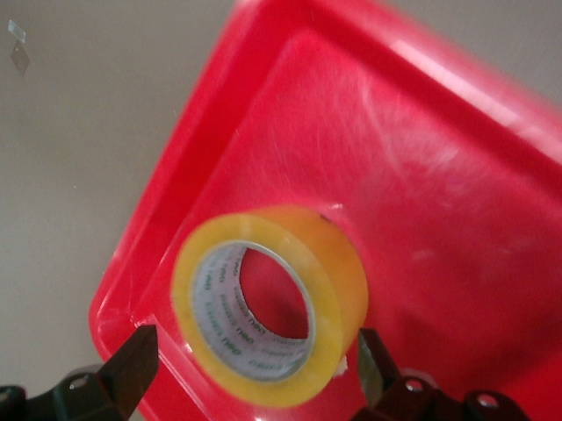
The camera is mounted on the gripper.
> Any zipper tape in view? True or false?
false
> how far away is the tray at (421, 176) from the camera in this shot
179 mm
